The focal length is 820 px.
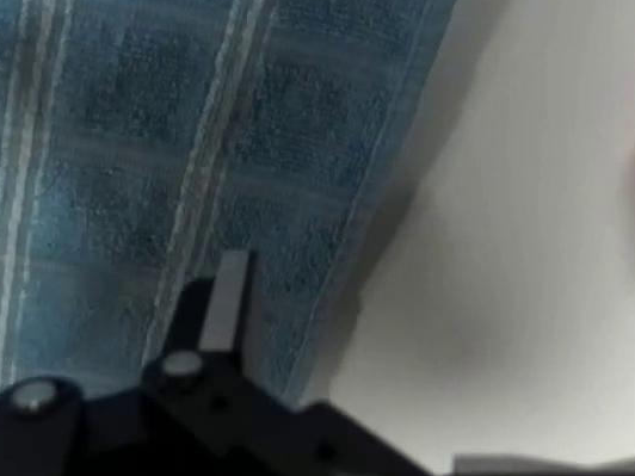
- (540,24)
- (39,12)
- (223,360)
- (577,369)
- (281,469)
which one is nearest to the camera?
(281,469)

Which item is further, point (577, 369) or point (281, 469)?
point (577, 369)

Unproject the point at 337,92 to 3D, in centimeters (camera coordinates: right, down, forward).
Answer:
(0.6, -4.6, 25.4)

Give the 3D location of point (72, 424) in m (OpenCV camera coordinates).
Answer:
(-0.031, 0.023, 0.106)

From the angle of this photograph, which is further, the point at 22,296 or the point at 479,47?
the point at 22,296

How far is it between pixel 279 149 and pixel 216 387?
0.16m

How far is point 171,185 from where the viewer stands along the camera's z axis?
0.27 meters

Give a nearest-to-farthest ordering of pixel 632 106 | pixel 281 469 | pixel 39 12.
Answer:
pixel 281 469, pixel 39 12, pixel 632 106

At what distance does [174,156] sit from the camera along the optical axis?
26.4 cm

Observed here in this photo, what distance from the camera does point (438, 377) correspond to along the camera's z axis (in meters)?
0.34

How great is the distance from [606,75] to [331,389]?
0.16m

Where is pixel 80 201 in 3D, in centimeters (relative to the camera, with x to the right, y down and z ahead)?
(-7.8, -1.3, 27.0)

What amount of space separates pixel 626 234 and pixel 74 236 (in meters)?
0.20

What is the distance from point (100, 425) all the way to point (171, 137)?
6.26 inches

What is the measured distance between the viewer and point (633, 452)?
0.38 m

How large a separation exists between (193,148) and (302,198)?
40 millimetres

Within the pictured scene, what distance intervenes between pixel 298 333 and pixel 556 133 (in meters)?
0.12

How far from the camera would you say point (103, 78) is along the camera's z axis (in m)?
0.25

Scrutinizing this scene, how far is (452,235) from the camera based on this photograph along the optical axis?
0.30m

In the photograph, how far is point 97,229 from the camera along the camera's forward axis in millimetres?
277

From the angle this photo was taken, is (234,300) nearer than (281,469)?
No

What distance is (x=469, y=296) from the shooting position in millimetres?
319

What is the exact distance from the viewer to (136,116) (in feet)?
0.84
